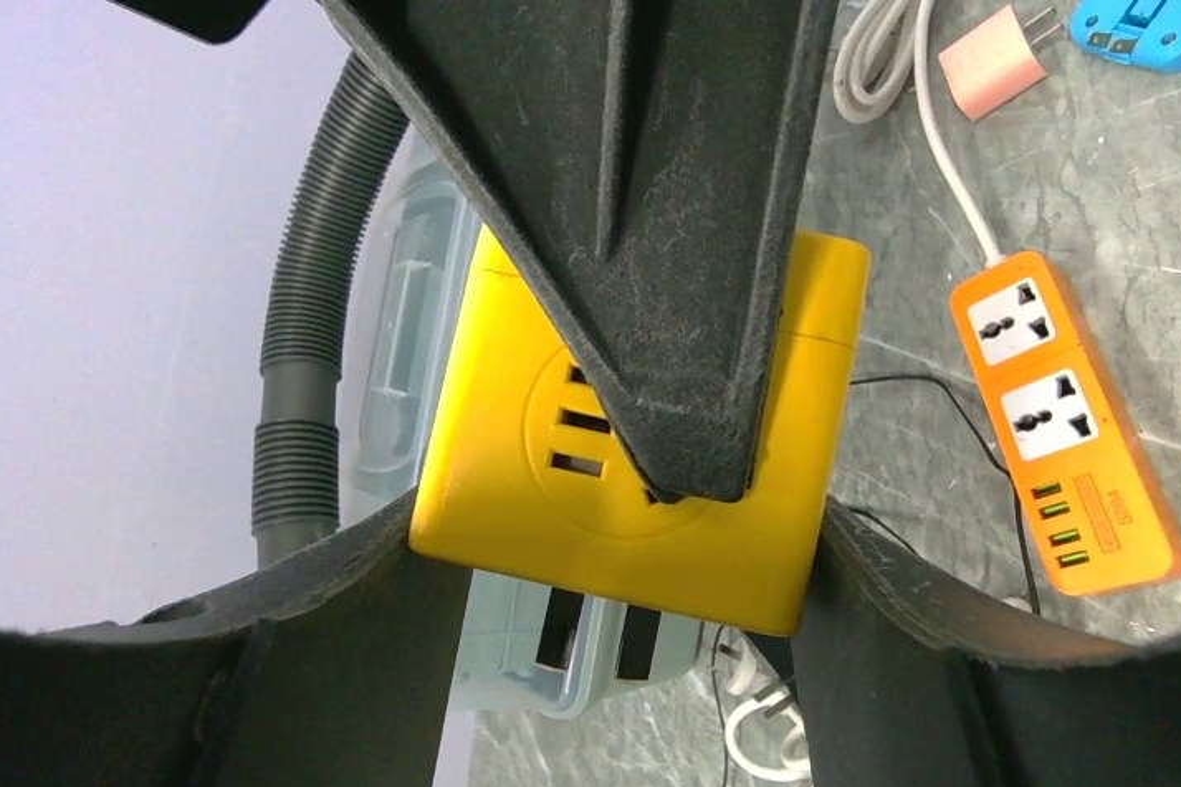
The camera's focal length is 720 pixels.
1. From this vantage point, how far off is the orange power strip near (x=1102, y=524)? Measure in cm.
approximately 29.9 cm
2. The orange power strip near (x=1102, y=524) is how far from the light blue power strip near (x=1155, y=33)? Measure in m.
approximately 0.231 m
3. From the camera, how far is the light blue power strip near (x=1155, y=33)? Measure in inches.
approximately 13.0 in
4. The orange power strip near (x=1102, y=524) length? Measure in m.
approximately 0.157 m
